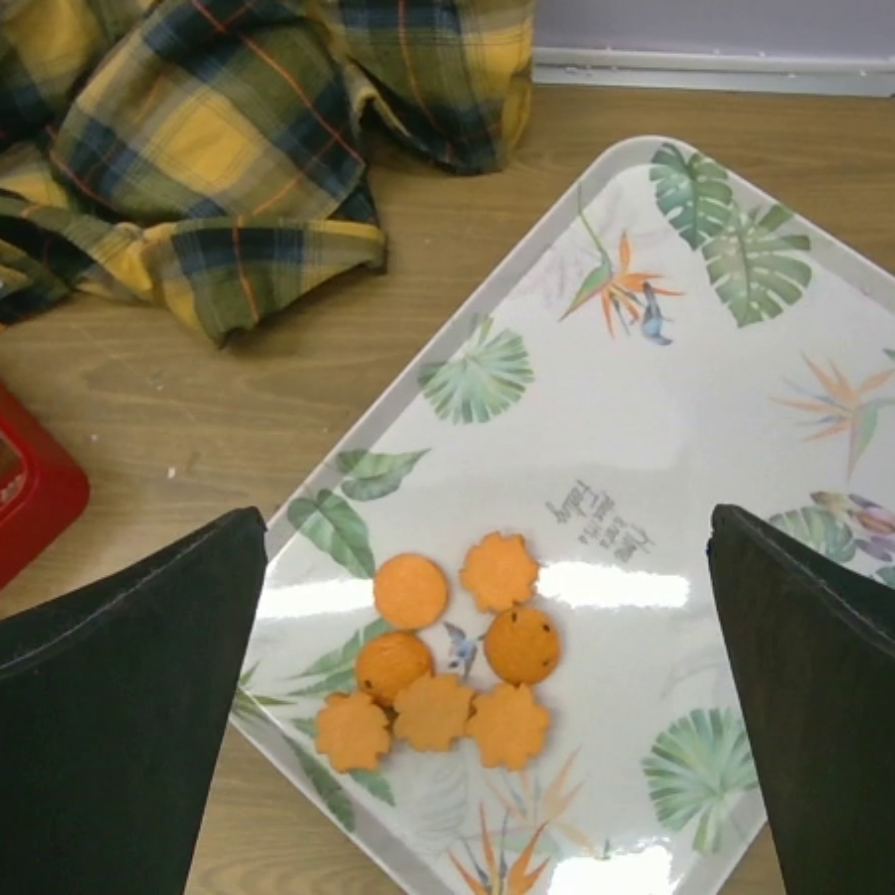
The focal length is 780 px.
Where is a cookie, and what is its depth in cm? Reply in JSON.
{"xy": [520, 641], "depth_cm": 42.3}
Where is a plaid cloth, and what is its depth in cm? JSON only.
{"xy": [127, 131], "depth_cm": 46.4}
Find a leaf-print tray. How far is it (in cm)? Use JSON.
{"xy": [679, 350], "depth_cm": 48.4}
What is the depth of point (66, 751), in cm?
8.4
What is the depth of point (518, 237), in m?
0.52
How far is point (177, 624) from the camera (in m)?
0.11
